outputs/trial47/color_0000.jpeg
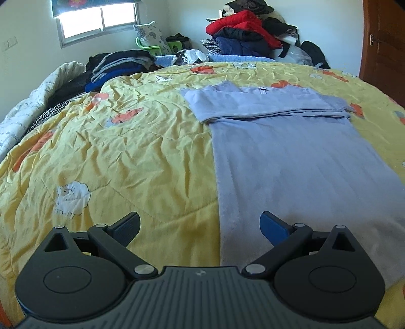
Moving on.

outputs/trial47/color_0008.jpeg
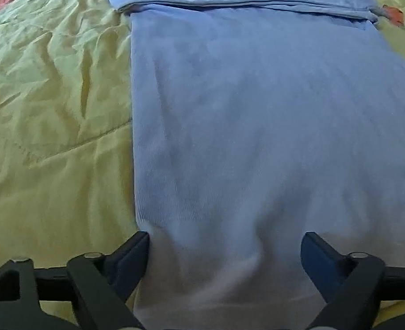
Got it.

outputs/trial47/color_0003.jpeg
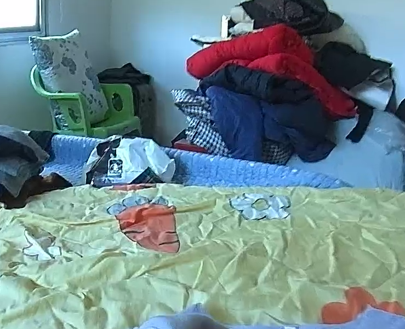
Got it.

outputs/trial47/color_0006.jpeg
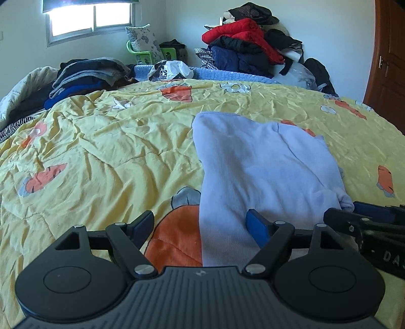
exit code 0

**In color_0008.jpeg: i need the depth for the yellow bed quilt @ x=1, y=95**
~21.1 centimeters

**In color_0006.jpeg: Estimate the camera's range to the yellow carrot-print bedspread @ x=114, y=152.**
~26.0 centimeters

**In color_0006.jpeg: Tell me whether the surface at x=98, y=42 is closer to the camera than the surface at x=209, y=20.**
Yes

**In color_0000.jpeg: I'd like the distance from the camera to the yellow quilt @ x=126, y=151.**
~27.8 centimeters

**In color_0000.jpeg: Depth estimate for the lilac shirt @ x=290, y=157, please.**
~23.4 centimeters

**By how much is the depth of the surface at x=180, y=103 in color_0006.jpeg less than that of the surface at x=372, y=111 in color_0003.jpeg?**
128.0 centimeters

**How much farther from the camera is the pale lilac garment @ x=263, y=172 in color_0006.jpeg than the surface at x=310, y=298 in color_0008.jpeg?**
5.6 centimeters

